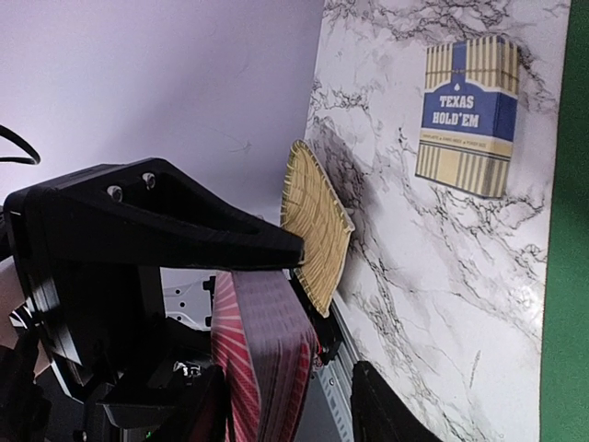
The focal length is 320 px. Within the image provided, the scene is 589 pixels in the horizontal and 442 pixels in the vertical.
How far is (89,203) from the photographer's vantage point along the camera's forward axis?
0.255 ft

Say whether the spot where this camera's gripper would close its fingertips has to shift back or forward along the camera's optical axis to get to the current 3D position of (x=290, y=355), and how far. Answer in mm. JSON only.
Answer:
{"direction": "back", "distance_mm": 31}

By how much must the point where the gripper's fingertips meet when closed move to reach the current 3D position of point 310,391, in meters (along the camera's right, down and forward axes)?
(0.037, 0.228, 0.366)

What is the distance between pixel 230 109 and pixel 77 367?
1.498 feet

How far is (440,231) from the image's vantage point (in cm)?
20.5

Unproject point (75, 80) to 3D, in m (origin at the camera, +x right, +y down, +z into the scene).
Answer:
(-0.342, -0.223, 0.402)

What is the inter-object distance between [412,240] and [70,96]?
1.758 ft

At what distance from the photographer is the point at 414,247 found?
0.768 feet

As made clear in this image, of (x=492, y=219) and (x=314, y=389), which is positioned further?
(x=314, y=389)

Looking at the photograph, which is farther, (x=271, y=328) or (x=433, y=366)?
(x=433, y=366)

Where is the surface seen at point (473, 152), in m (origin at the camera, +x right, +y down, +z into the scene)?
(0.102, -0.036, 0.151)

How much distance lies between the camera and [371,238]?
29.9 cm

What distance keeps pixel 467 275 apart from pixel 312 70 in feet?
1.371

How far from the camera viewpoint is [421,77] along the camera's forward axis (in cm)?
21.6

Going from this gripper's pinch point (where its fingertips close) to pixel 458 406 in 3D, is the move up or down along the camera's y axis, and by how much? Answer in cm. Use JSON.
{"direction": "down", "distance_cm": 7.8}

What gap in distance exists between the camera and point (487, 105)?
13.8 cm

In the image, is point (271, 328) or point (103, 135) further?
point (103, 135)

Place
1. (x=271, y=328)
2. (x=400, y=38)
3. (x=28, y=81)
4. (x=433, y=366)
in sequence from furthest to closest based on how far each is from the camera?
(x=28, y=81) → (x=400, y=38) → (x=433, y=366) → (x=271, y=328)

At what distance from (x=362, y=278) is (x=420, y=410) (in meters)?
0.146

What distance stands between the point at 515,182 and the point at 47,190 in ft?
0.681

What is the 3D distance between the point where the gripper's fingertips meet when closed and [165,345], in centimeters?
8.1

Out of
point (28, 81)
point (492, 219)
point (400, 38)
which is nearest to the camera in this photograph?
point (492, 219)

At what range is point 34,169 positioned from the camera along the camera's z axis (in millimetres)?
458

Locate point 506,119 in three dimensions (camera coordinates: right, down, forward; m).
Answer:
(0.117, -0.053, 0.135)

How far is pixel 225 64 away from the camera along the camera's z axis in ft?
1.482

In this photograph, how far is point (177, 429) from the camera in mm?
58

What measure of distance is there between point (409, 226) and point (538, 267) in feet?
0.397
